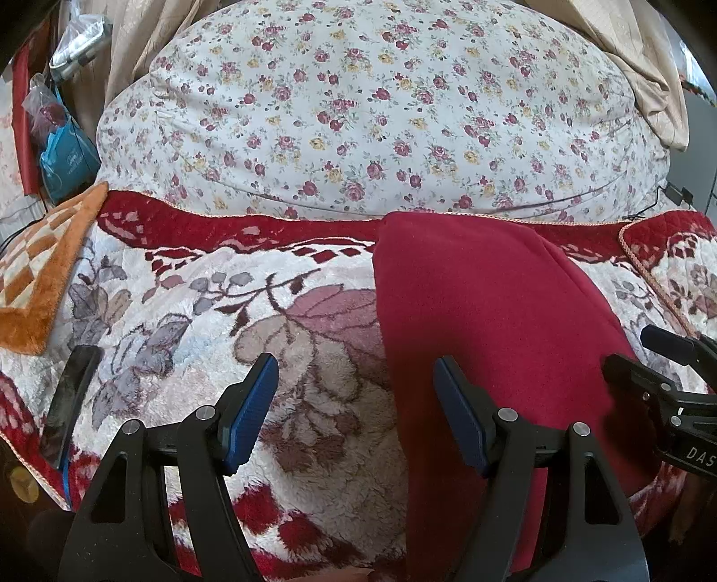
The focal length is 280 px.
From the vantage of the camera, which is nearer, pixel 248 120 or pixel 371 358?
pixel 371 358

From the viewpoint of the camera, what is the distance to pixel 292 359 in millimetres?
200

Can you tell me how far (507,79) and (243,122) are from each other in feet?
1.69

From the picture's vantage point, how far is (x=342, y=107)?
0.39 m

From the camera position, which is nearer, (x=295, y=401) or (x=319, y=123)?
(x=295, y=401)

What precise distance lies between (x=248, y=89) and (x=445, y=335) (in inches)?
21.41

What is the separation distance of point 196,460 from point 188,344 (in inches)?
7.52

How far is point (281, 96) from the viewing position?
39.5cm

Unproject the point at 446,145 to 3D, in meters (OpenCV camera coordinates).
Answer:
(0.151, -0.245, 0.392)

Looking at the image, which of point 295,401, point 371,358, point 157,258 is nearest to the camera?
point 295,401

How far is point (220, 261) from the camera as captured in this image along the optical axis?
1.002ft

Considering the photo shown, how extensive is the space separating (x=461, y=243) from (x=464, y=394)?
0.14 metres

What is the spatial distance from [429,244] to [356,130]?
1.012ft

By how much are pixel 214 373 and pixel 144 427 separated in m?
0.14

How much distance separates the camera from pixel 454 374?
9.7 cm

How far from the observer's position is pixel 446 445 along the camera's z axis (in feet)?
0.34

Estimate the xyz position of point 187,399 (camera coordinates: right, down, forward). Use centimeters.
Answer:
(-12.7, 8.0, 17.1)

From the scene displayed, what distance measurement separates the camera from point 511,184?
0.40m

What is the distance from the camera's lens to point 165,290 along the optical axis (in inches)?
11.51

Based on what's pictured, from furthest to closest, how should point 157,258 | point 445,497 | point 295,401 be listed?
1. point 157,258
2. point 295,401
3. point 445,497

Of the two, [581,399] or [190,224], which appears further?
[190,224]

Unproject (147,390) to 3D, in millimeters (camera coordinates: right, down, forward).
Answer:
(-168, 78, 166)

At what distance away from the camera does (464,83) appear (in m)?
0.36
